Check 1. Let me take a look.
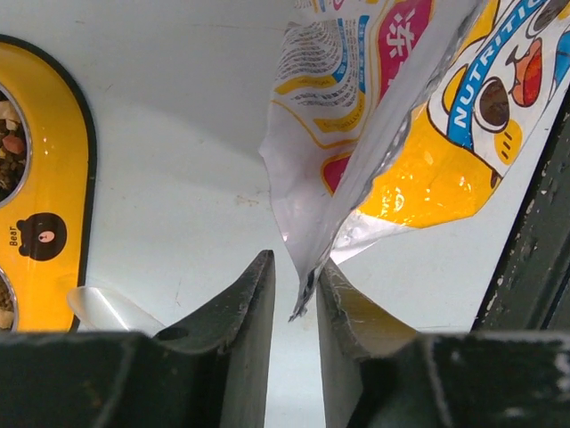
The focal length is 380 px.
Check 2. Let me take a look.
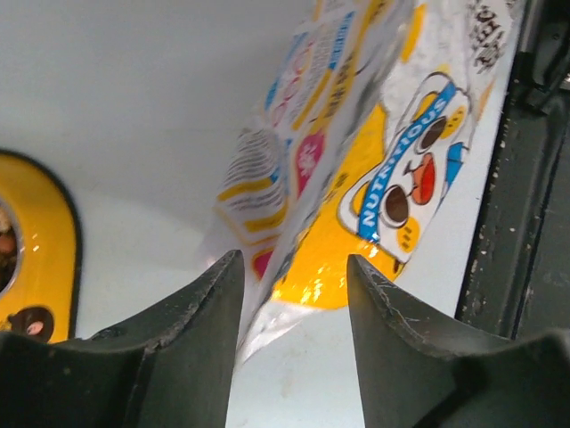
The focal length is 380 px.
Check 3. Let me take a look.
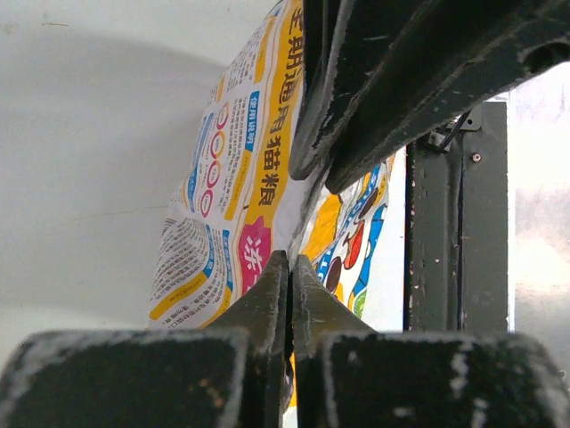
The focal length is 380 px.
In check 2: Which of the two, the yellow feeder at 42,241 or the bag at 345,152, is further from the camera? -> The yellow feeder.
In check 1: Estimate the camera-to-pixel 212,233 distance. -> Roughly 40.6 centimetres.
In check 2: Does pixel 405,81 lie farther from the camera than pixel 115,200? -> No.
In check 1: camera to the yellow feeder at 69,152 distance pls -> Roughly 38.6 centimetres.
